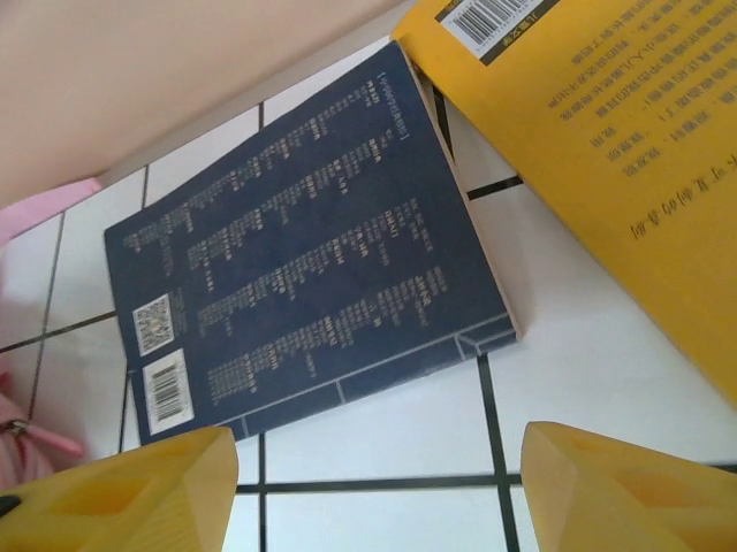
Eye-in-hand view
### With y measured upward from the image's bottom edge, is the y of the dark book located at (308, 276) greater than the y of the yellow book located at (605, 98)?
no

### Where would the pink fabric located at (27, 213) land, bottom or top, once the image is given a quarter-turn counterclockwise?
bottom

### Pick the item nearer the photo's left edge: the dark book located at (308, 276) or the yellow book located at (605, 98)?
the dark book

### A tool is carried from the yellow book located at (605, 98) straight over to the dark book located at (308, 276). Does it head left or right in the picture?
left

